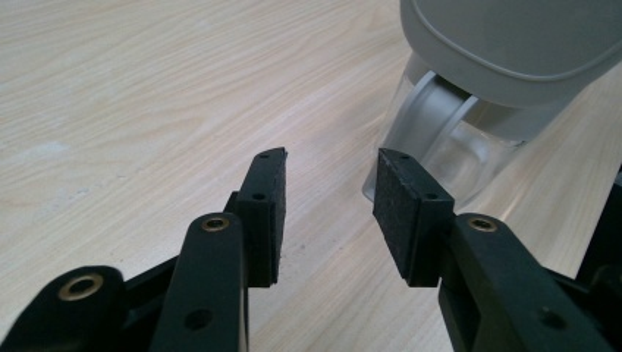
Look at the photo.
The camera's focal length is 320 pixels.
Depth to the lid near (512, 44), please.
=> Somewhere near 10.3 centimetres.
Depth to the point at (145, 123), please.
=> Somewhere near 21.6 centimetres.
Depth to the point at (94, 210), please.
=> Somewhere near 17.5 centimetres.
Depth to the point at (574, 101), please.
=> Somewhere near 29.2 centimetres.
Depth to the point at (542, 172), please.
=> Somewhere near 23.2 centimetres.
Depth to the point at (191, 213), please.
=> Somewhere near 18.0 centimetres.
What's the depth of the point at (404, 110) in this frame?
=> Close to 13.3 centimetres.
